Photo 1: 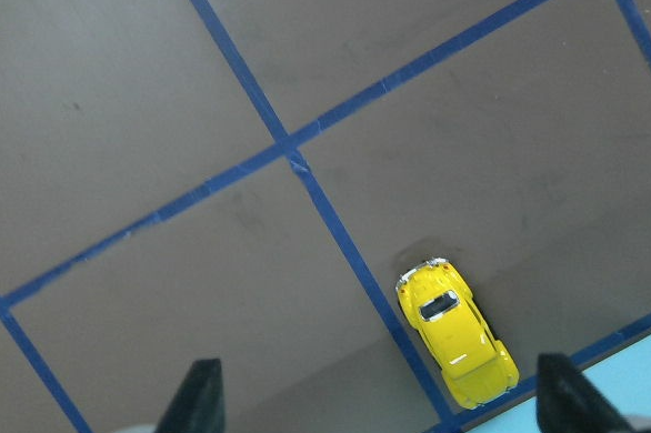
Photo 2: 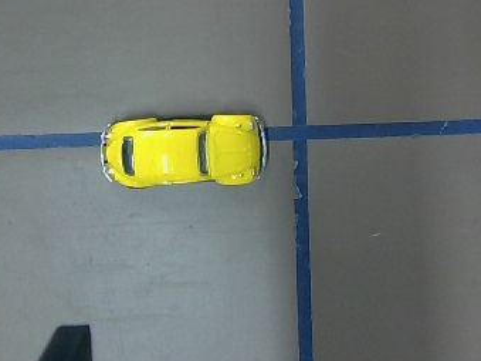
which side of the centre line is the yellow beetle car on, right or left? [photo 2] Left.
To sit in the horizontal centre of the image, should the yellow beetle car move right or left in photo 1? Left.
